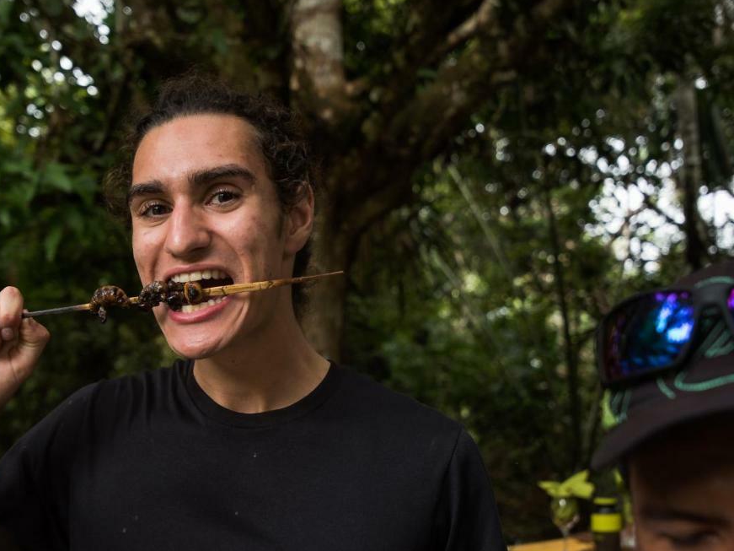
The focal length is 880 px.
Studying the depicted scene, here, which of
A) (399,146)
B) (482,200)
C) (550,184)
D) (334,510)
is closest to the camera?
(334,510)

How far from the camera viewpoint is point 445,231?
8.11m

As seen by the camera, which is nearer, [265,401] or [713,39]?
[265,401]

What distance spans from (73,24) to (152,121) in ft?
7.83

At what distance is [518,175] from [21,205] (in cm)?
483

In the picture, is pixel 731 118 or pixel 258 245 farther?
pixel 731 118

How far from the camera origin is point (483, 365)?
346 inches

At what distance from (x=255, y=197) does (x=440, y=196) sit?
620cm

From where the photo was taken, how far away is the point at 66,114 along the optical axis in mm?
3927

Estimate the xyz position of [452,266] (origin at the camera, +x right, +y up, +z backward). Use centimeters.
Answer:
(75, 8, -769)

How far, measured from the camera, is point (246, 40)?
171 inches

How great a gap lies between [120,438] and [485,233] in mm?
6864

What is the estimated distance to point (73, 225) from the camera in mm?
3322

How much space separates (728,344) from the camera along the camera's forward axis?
970 millimetres

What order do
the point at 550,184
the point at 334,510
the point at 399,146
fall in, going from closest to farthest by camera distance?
the point at 334,510 < the point at 399,146 < the point at 550,184

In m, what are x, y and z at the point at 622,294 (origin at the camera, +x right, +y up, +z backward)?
(2.25, -0.16, -7.83)

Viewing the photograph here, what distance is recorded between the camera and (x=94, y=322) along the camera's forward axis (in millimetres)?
7634

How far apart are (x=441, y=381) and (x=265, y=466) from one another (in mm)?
7338

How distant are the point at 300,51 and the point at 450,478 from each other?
3.20 metres

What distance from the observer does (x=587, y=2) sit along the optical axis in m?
5.18

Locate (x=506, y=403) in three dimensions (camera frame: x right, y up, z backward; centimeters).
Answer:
(130, -119, -822)

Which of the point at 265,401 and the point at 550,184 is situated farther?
the point at 550,184

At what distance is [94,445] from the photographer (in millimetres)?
1662
